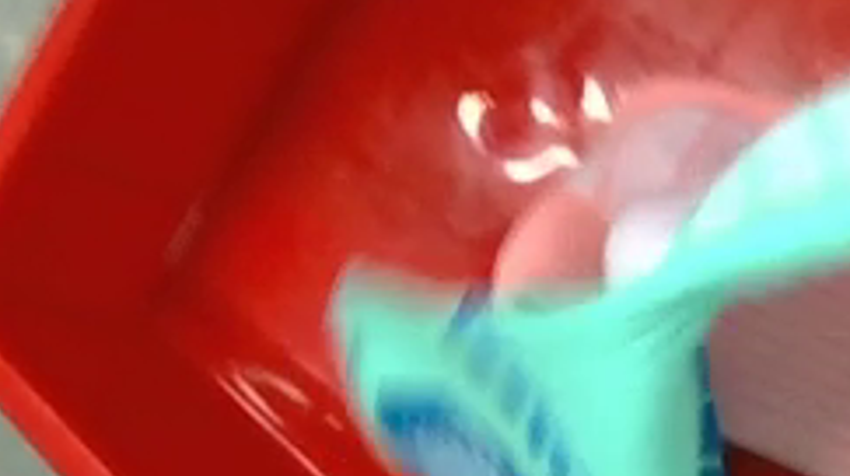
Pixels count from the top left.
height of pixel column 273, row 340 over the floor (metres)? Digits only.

0.000

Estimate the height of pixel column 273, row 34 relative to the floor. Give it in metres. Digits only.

0.015

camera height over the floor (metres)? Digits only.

0.353

